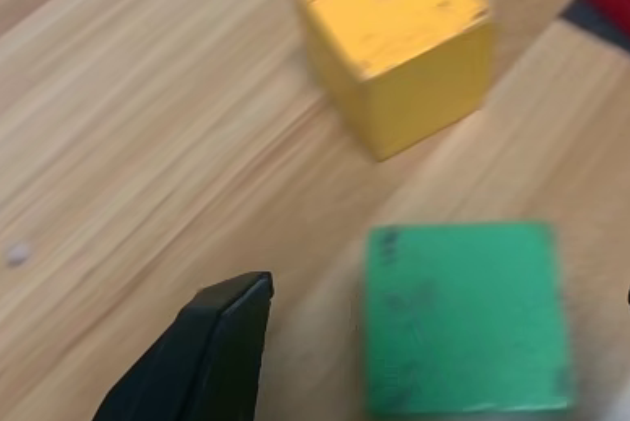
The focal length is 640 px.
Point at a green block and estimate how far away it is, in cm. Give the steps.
Location: (463, 316)
Edge pixels: (363, 333), (568, 328)
Span in pixels = sqrt((568 - 363)**2 + (333 - 328)**2) = 205 px
Real span ~ 3.9 cm
Depth = focal length * real span / span in pixels = 640 * 3.9 / 205 = 12.2 cm
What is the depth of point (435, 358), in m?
0.121
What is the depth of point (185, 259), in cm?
17.3
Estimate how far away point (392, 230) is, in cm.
13.2
